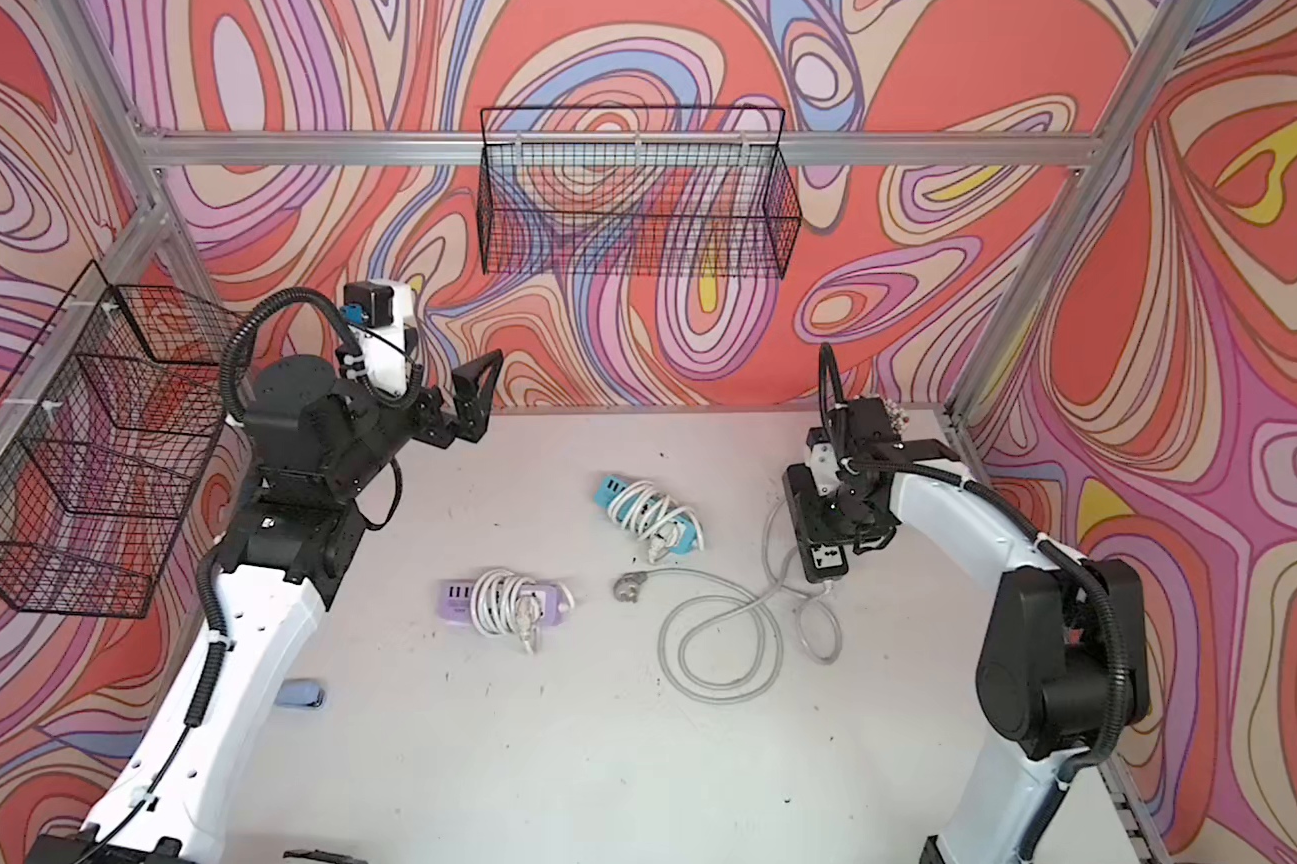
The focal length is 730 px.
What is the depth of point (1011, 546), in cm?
55.5
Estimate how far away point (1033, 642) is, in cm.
50.7
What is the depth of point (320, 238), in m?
1.026
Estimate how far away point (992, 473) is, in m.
1.207
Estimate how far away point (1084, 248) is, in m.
0.972
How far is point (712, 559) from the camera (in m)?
1.037
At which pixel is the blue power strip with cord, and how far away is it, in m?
(667, 529), 0.996 m
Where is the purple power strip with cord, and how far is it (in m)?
(503, 603), 0.919 m
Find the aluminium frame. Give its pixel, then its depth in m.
(1088, 149), 0.910 m
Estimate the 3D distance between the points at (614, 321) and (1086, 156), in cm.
64.0
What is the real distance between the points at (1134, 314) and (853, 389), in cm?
42.3
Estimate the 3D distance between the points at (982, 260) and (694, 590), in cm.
63.4
